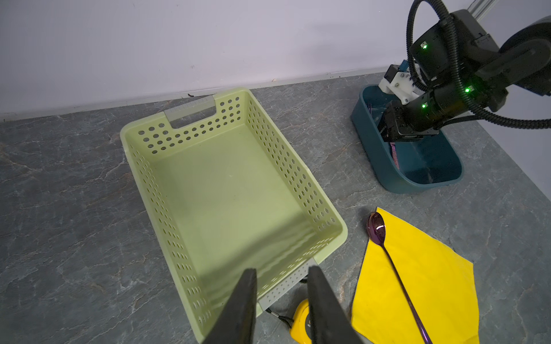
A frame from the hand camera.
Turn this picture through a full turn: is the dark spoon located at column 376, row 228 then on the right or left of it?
Right.
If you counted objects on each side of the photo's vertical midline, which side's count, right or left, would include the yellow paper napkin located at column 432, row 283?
Right.
